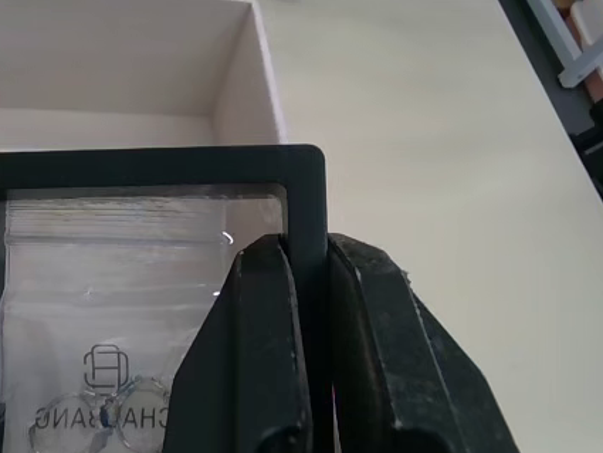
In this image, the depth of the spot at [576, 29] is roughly 145.1 centimeters.
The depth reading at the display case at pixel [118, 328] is 10.1 centimeters.
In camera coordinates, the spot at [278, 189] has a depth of 9.9 centimeters.
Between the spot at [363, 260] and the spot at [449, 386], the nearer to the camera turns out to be the spot at [449, 386].
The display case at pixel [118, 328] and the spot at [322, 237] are 4.1 centimeters apart.
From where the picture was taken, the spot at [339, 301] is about 8.5 centimeters away.
